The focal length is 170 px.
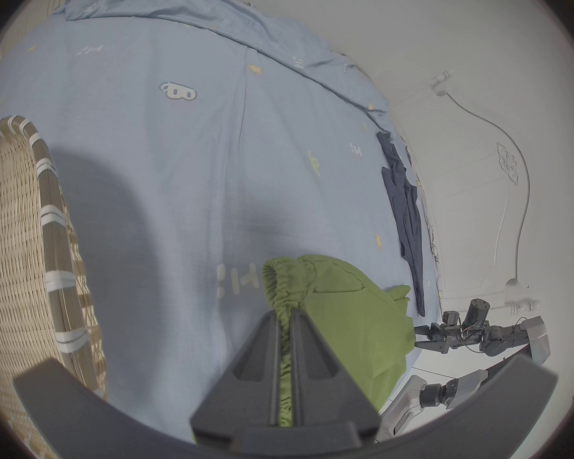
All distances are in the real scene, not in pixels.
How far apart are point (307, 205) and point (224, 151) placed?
13.2 cm

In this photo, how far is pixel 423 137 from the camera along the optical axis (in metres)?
0.782

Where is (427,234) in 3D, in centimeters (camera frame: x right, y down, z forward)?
(72.9, 3.0, 72.3)

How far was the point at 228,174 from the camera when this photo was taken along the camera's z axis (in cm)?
18.0

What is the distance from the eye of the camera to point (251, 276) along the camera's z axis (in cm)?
17.0

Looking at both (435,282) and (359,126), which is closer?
(359,126)

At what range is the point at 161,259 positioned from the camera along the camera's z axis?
0.125 m

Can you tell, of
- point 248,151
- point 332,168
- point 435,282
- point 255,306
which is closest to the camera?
point 255,306

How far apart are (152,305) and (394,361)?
0.442 meters

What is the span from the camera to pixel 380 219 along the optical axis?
0.385 metres

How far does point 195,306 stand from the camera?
5.21 inches

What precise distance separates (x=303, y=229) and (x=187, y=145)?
0.574ft

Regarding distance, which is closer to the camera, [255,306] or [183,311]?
[183,311]

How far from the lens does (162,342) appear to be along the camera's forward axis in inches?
4.21

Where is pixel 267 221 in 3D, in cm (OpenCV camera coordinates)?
(-2.3, -1.0, 19.7)

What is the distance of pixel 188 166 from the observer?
15.5cm

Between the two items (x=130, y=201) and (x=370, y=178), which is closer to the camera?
(x=130, y=201)

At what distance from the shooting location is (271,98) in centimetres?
25.8

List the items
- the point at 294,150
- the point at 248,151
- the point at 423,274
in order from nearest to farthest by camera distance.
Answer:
the point at 248,151, the point at 294,150, the point at 423,274

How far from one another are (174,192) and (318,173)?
0.716 feet

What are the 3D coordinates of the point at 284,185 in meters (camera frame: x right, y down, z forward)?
(-0.003, -0.060, 0.225)

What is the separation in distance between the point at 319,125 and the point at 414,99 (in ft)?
3.682

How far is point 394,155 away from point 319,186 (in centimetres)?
54.6
